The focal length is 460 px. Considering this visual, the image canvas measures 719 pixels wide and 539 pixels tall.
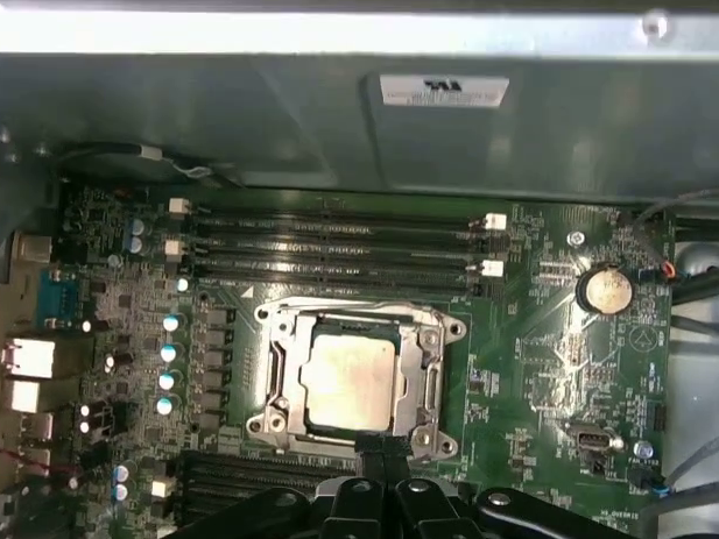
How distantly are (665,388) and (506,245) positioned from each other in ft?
0.323

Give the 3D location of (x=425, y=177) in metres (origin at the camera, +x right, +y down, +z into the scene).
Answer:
(0.029, -0.040, 0.203)

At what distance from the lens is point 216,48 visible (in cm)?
8.1

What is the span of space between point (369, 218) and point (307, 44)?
150mm

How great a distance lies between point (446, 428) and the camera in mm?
220

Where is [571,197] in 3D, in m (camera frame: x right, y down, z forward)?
(0.099, -0.034, 0.216)

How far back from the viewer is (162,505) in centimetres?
21.3

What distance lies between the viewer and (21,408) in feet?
0.700

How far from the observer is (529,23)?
0.248 ft

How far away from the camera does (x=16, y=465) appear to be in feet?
0.734

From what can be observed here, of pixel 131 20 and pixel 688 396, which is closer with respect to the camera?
pixel 131 20

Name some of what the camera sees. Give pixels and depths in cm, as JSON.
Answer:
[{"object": "cpu", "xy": [350, 382], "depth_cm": 21.8}, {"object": "round coin battery", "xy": [606, 291], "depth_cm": 21.0}]

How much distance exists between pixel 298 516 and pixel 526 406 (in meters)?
0.146

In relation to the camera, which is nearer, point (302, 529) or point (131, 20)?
point (131, 20)

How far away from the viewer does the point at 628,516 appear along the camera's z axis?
0.210 m

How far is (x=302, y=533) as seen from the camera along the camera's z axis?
0.104m

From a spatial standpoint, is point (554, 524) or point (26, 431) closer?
point (554, 524)
